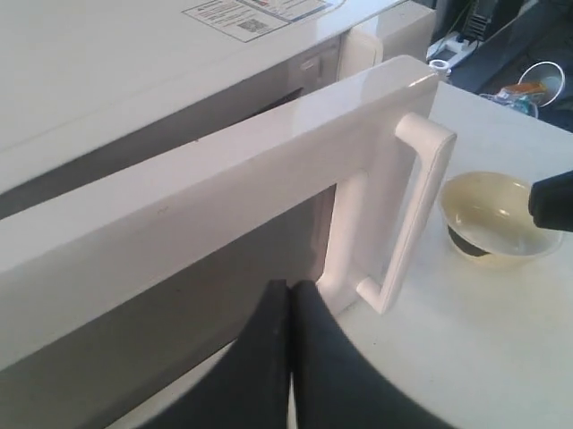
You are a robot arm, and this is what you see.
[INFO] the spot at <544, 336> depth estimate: 42 centimetres.
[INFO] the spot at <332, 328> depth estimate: 9 centimetres.
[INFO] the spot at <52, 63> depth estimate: 26 centimetres.
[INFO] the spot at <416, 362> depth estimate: 40 centimetres.
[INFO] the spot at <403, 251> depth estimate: 31 centimetres.
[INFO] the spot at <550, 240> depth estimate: 44 centimetres.
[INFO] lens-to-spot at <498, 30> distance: 241 centimetres.
